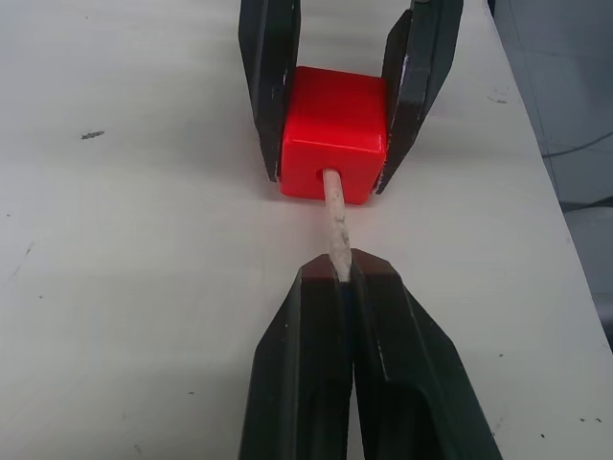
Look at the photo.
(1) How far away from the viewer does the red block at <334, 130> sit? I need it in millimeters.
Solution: 106
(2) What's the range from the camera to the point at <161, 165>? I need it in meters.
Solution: 0.136
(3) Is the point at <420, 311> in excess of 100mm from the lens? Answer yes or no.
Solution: No
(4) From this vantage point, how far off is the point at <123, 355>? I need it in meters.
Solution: 0.103
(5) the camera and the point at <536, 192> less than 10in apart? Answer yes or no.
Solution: Yes
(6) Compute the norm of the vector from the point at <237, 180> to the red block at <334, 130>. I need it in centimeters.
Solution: 4.5
